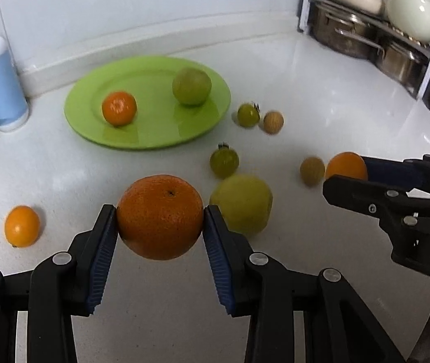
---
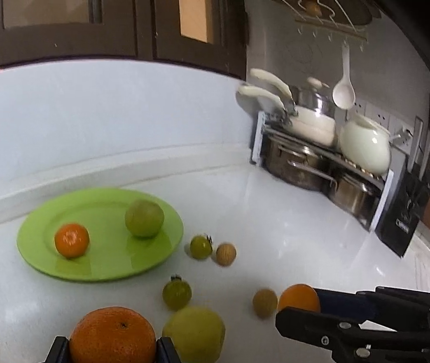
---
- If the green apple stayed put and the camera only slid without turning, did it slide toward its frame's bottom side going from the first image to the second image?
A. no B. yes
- A
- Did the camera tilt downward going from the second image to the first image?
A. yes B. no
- A
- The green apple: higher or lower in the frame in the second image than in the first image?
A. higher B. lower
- B
